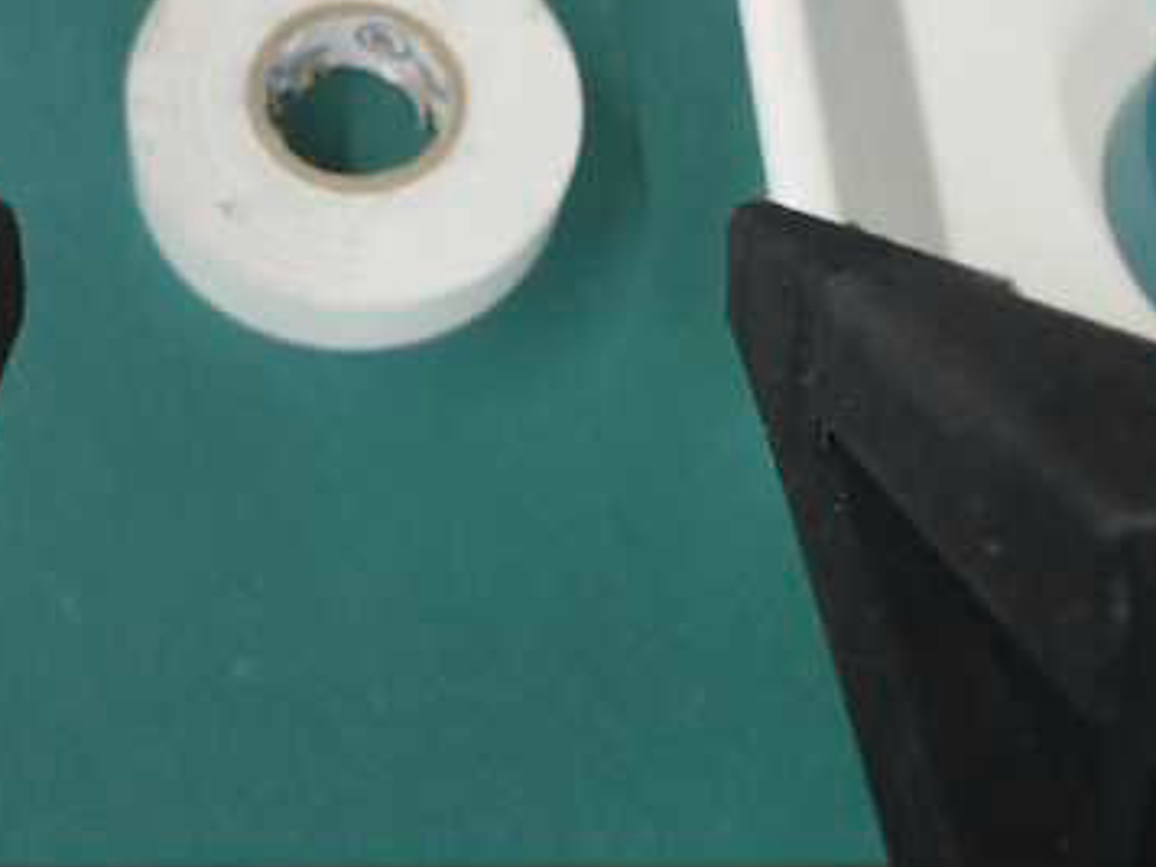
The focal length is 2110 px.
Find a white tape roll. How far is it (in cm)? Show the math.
Position in the image: (313, 254)
Edge pixels: (131, 128), (579, 128)
Size in pixels = 579 − 131 = 448 px
Real size ≈ 7.3 cm
Depth = focal length × real size / size in pixels = 2110 × 7.3 / 448 = 34.4 cm
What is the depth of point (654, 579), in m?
0.327
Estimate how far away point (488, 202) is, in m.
0.337
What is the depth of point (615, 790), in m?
0.313
